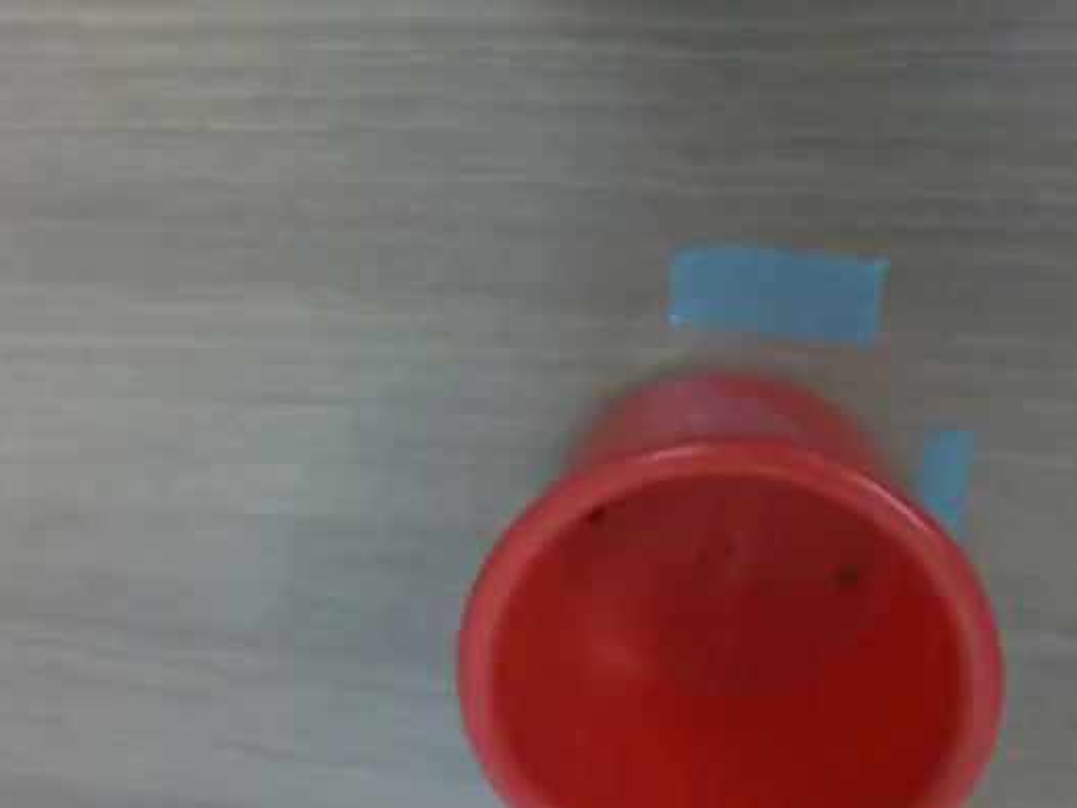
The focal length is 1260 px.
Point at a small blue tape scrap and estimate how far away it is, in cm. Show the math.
Pixel: (730, 284)
Edge pixels: (672, 278), (878, 305)
Span in the image = sqrt((878 - 672)^2 + (305 - 278)^2) = 208 px
Real span: about 4.4 cm
Depth = focal length * real span / span in the image = 1260 * 4.4 / 208 = 26.7 cm
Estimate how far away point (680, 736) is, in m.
0.280
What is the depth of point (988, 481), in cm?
28.0
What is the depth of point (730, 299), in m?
0.273
